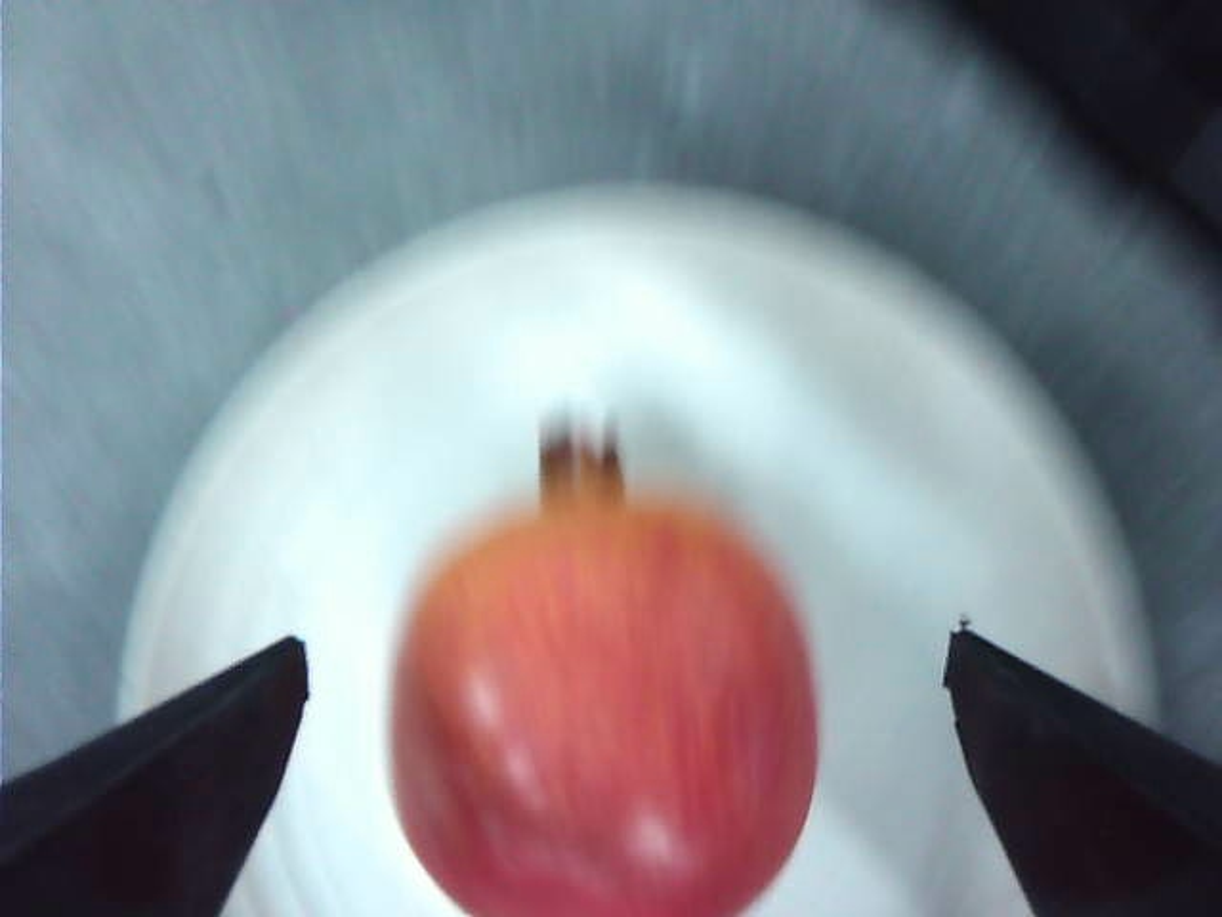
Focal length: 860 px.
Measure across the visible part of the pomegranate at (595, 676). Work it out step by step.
Actual span: about 7.2 cm
Edge pixels: (396, 676), (810, 676)
Span in pixels = 810 - 396 = 414 px
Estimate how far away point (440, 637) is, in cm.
14.6
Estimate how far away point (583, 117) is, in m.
0.224
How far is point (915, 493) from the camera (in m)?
0.198
